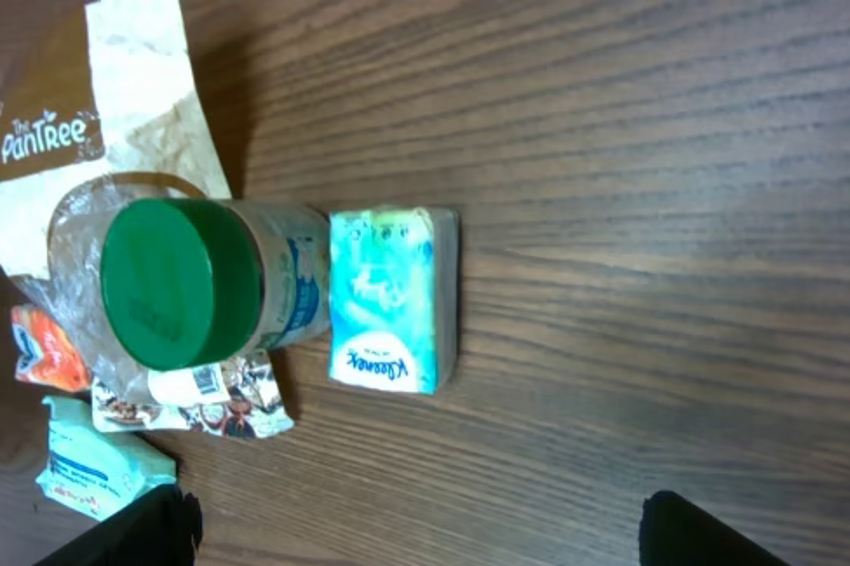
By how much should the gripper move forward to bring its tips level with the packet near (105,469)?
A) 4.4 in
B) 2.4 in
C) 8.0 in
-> C)
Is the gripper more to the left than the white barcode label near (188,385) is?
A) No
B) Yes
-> A)
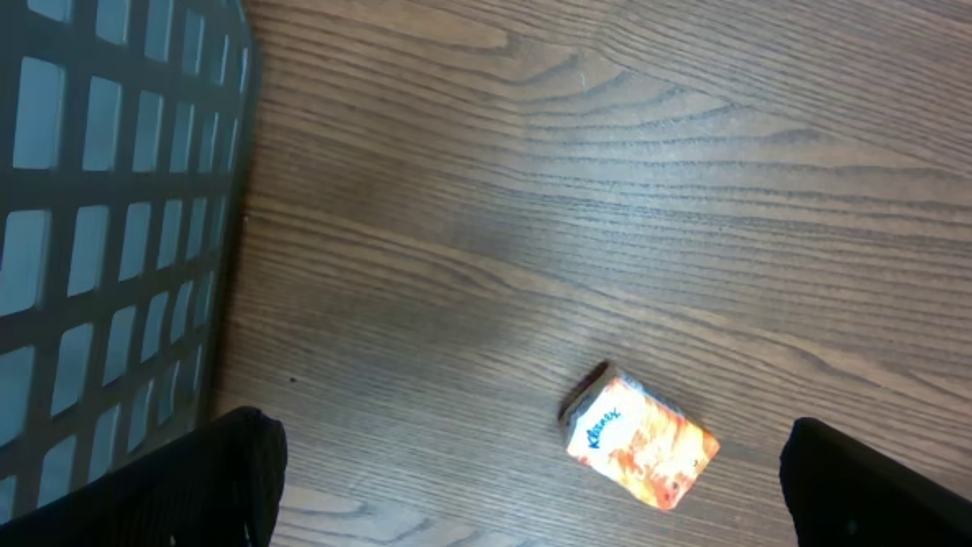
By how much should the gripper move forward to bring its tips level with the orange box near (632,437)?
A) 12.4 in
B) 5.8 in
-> B)
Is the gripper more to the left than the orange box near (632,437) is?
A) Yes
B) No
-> A)
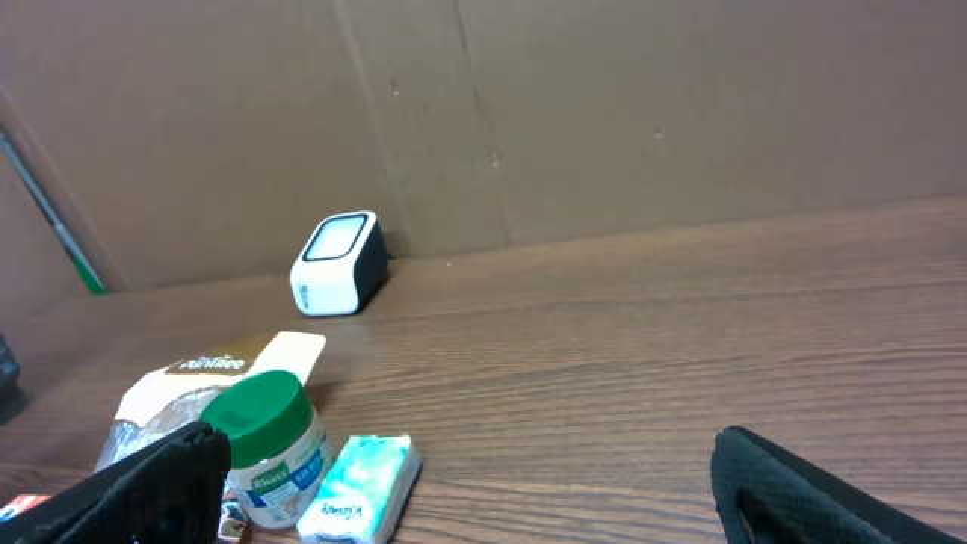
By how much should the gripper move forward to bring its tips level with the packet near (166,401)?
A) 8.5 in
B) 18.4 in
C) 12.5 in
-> A)
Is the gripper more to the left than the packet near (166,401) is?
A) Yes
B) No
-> B)
